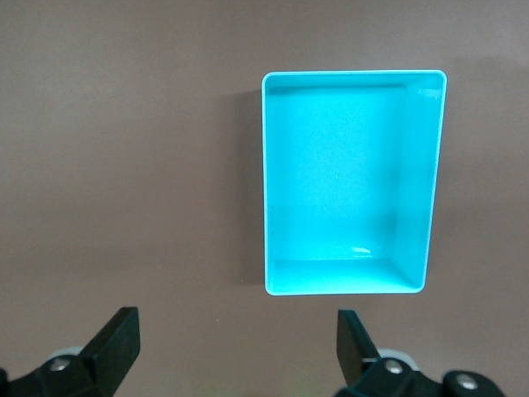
the turquoise bin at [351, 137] side relative to gripper (left/right): Right.
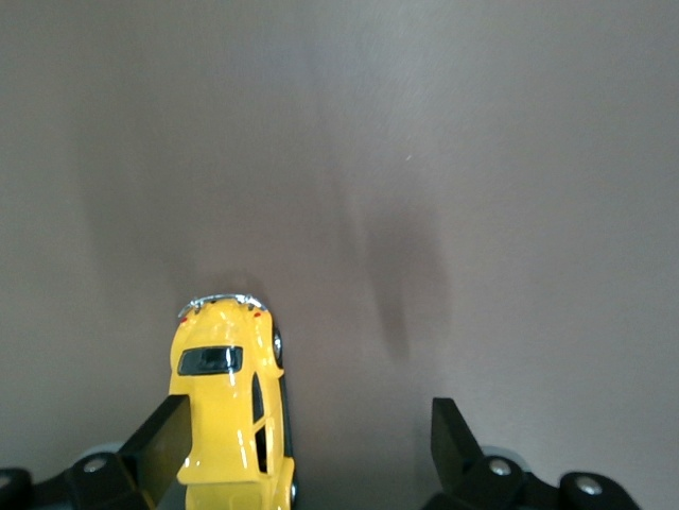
the yellow beetle car side relative to gripper (left/right): Left.
